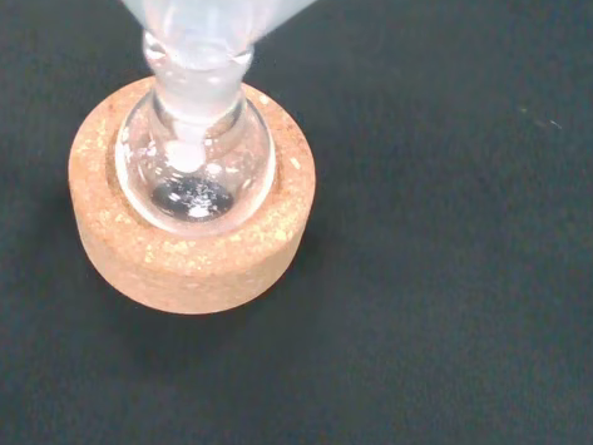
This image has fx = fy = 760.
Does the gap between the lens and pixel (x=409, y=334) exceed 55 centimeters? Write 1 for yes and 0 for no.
0
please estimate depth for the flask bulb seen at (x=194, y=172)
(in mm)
226 millimeters
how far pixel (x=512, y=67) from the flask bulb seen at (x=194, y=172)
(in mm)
165 millimeters
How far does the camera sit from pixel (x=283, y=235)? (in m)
0.235 meters
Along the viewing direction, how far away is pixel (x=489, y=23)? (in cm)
33.9 centimeters
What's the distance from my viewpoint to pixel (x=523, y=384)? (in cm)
25.5 centimeters
